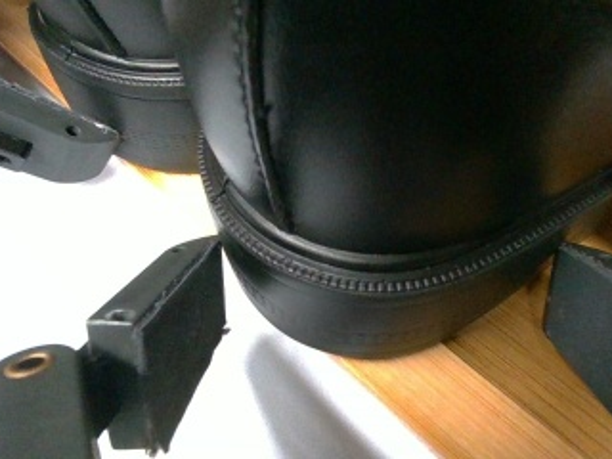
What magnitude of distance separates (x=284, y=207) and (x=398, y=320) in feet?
0.111

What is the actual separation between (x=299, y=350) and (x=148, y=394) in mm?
51

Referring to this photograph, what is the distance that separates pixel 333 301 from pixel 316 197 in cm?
2.3

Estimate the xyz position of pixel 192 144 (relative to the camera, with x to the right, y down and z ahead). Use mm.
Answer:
(-37, -28, 141)

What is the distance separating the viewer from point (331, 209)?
0.073 metres

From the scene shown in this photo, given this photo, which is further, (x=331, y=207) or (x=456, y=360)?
(x=456, y=360)

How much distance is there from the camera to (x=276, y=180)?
2.89 inches

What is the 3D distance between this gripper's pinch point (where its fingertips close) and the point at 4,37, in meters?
0.183

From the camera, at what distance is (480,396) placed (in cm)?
9.4

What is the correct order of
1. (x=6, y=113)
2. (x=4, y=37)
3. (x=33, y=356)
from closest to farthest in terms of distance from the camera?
(x=33, y=356) → (x=6, y=113) → (x=4, y=37)

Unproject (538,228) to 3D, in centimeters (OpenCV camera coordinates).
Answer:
(4.2, 0.0, 7.1)

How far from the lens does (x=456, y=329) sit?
0.324 feet

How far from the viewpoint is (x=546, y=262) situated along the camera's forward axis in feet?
0.281

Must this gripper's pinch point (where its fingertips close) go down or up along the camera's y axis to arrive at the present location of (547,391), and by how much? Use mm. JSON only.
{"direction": "down", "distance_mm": 30}

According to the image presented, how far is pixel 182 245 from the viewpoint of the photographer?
0.089m

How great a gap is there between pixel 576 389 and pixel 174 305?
83 mm

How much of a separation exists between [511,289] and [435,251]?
19mm

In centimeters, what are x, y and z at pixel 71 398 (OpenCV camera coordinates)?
(-2.9, 2.1, 5.5)

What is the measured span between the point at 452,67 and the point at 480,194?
26mm

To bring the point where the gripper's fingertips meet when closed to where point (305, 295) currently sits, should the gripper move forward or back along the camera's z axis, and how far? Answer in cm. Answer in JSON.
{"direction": "back", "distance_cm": 2.4}

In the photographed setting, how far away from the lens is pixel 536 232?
0.232ft

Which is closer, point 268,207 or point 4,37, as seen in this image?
point 268,207

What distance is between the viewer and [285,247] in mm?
86

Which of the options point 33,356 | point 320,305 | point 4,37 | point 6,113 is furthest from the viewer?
point 4,37

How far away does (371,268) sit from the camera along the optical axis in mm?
81

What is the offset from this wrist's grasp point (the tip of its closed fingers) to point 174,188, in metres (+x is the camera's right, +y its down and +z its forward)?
(-0.063, -0.020, 0.035)

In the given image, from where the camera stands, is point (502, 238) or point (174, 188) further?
point (174, 188)
